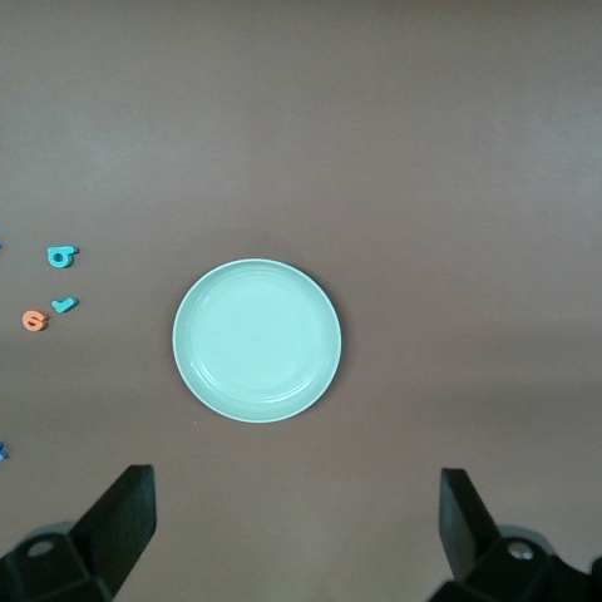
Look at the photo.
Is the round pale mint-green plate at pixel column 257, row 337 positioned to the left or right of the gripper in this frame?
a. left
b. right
a. left
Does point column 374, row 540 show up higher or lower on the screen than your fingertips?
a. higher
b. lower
b. lower
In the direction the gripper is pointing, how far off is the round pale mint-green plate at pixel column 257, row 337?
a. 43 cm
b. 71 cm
a. 43 cm
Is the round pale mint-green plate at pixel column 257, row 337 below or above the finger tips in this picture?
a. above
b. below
a. above
